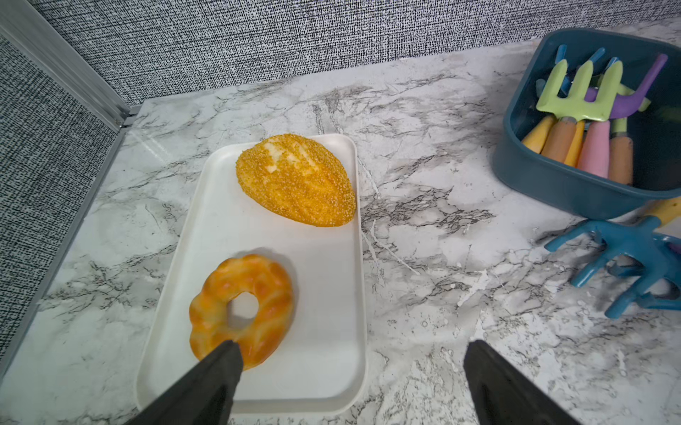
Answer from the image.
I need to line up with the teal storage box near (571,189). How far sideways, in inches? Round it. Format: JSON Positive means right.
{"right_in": 9}

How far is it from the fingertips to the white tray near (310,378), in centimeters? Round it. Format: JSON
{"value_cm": 15}

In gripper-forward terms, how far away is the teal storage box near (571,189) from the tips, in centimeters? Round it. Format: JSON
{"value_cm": 16}

